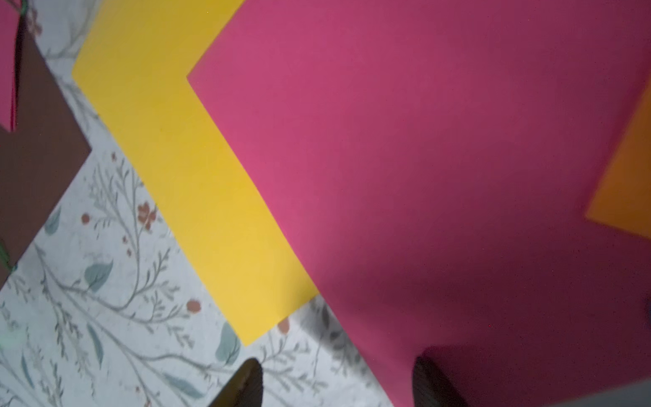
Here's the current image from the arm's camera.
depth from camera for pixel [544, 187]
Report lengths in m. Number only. 0.070
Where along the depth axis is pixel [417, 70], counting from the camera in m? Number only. 0.079
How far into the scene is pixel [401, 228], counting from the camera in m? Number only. 0.087
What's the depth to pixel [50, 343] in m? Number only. 0.196
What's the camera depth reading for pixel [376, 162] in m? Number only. 0.087
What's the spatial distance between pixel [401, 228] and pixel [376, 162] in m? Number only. 0.021
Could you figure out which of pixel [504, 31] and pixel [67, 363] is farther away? pixel [67, 363]
